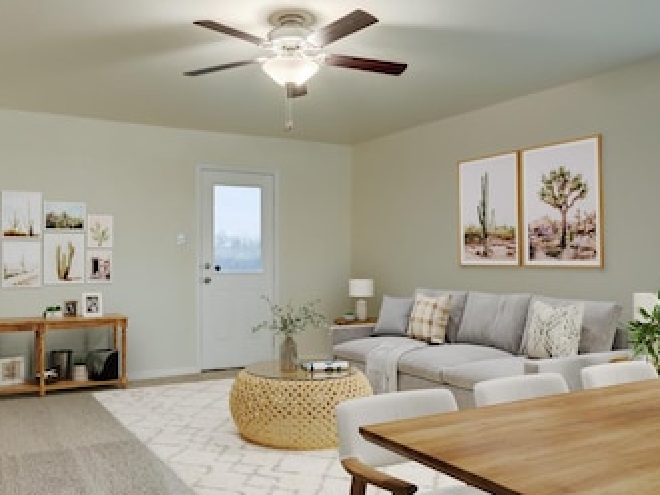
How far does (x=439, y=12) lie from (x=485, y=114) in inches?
92.2

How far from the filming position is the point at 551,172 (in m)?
5.24

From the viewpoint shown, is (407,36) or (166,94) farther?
(166,94)

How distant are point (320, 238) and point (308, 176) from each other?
2.36 ft

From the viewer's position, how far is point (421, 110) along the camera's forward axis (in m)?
5.85

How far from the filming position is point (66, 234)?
225 inches

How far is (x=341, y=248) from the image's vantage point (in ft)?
24.3

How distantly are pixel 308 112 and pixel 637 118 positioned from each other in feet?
8.65

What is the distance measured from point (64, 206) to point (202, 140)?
1569 millimetres

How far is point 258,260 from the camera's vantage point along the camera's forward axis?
686 cm

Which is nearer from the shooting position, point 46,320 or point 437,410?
point 437,410

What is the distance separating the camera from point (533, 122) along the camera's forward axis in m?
5.37

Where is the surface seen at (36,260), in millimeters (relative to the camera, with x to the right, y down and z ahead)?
(-2704, 118, 5552)

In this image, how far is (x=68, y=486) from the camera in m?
3.16

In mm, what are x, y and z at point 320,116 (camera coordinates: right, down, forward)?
(-116, -1226, 5965)

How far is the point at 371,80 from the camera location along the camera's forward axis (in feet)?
15.8

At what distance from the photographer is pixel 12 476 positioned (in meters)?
3.28

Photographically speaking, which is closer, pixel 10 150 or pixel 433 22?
pixel 433 22

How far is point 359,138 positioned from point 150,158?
2327 millimetres

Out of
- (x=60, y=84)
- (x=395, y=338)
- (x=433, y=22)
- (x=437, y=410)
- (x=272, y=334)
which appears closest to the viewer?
(x=437, y=410)

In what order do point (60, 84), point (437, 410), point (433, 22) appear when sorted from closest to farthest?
point (437, 410), point (433, 22), point (60, 84)

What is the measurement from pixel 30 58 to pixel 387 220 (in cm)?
395

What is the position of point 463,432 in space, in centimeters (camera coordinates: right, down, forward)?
(36, 50, 173)
